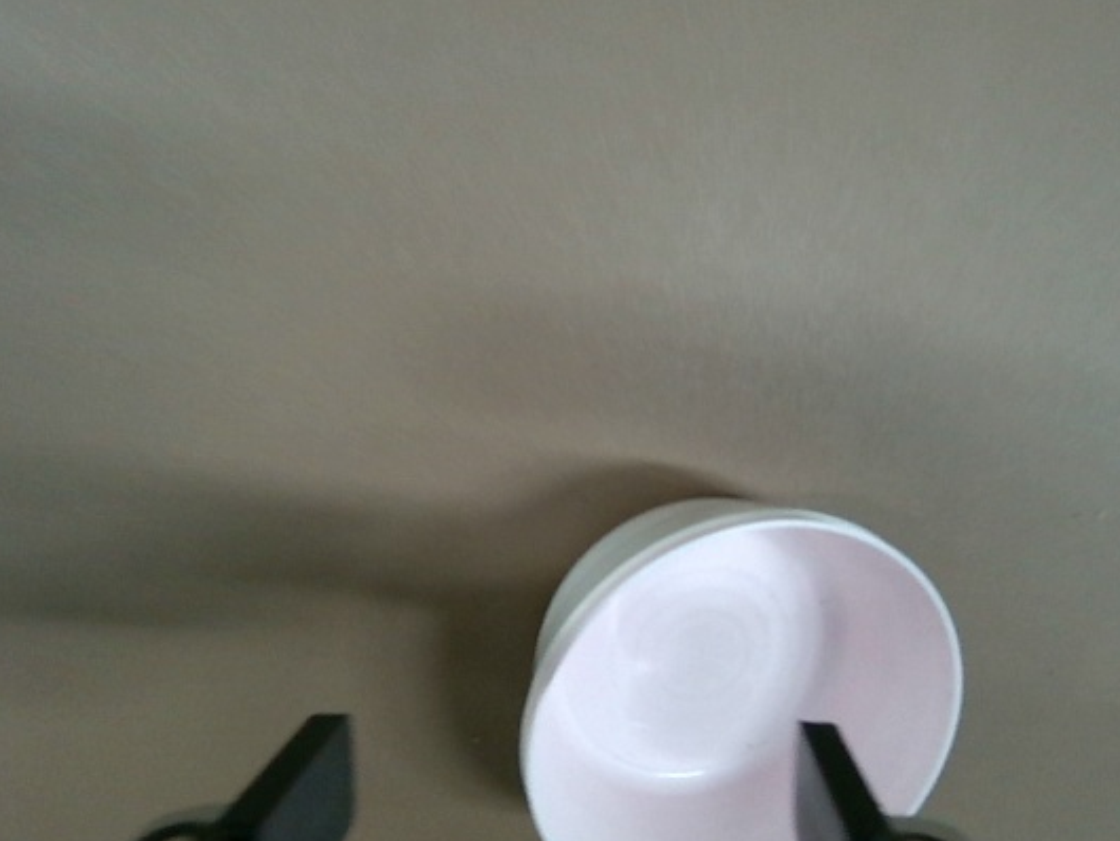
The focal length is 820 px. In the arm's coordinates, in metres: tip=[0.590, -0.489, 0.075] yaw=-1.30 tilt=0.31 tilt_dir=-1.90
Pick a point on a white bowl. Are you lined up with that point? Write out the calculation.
White bowl: at (577, 594)
Spot straight below the gripper: (534, 654)
Offset right in the image ≈ 0.010 m
Offset up in the image ≈ 0.020 m
Image right, in the arm's axes = (cos(yaw), sin(yaw)) = (cos(-1.30), sin(-1.30)) = (0.267, -0.964)
Image up, in the arm's axes = (-sin(yaw), cos(yaw)) = (0.964, 0.267)
Move = offset right * image right + offset up * image up = 0.010 * (0.267, -0.964) + 0.020 * (0.964, 0.267) = (0.022, -0.004) m
Goal = tip + move = (0.590, -0.489) + (0.022, -0.004) = (0.612, -0.493) m
Length of the move = sqrt(0.022^2 + (-0.004)^2) = 0.022 m
Lined up (within 0.02 m)? 0.022 >= 0.02, so no
